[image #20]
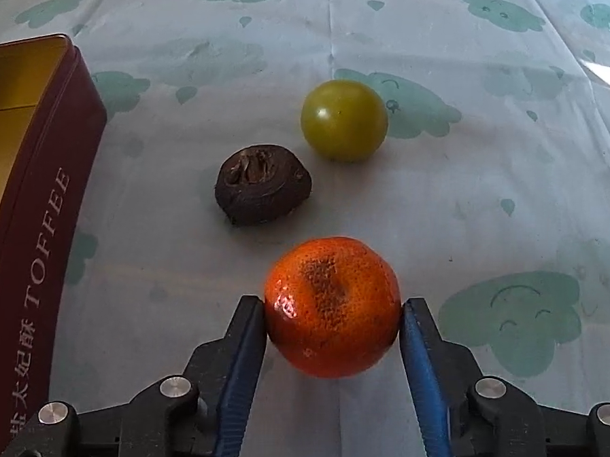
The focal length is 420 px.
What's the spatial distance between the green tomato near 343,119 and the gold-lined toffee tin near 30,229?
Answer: 5.1 inches
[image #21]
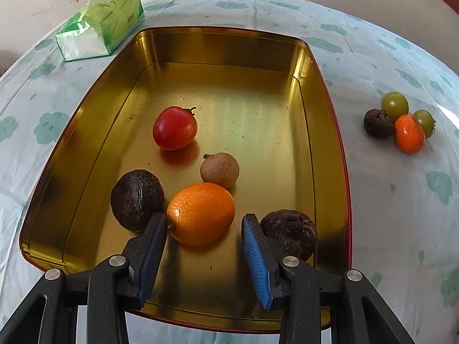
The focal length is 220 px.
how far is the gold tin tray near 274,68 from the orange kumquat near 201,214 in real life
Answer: 7.3 inches
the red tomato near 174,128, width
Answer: 1.3 inches
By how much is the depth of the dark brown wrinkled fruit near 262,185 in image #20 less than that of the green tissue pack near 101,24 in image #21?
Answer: 3.1 inches
